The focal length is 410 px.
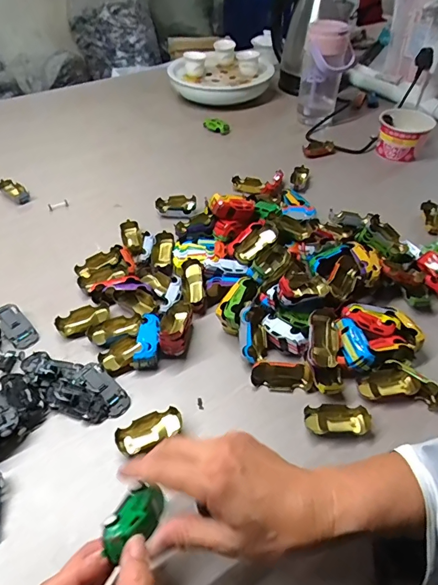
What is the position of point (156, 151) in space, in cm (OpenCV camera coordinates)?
(-12.9, -29.0, 84.6)

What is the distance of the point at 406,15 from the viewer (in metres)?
0.863

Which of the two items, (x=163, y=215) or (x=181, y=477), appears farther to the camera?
(x=163, y=215)

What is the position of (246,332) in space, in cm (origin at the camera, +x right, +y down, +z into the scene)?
(3.0, 4.4, 45.8)

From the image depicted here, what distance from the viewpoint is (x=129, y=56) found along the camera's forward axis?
208.2 centimetres

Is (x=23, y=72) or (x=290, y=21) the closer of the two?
(x=290, y=21)

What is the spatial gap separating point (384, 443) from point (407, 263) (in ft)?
0.791

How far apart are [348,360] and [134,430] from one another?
23.4 centimetres

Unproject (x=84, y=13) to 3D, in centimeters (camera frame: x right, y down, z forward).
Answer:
(-65.8, -136.4, 200.8)

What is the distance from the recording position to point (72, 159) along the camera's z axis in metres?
0.826

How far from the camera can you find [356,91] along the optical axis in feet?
3.121

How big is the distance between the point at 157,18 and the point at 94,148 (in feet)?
5.707

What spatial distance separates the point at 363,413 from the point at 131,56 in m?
2.210

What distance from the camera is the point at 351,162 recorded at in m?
0.746

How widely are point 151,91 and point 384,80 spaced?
0.565 metres

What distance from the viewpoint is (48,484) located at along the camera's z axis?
14.83 inches

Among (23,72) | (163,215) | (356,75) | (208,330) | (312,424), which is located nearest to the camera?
(312,424)

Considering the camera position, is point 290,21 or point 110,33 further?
point 110,33

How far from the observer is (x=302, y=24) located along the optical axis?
943mm

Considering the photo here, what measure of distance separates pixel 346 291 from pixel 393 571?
0.290 meters

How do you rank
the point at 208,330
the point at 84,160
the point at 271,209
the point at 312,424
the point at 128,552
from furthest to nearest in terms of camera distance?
the point at 84,160, the point at 271,209, the point at 208,330, the point at 312,424, the point at 128,552

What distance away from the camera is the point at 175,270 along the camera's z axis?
0.550m

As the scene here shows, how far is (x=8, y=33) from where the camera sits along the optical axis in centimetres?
212.1
